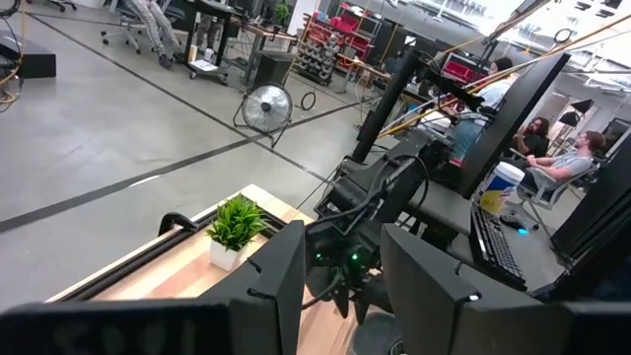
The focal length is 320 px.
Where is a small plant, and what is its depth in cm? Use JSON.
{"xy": [238, 225], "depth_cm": 63.8}
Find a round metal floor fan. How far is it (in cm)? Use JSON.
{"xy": [266, 106], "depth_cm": 331.9}
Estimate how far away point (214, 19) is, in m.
4.384
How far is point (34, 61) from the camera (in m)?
2.702
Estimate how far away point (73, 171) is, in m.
2.008
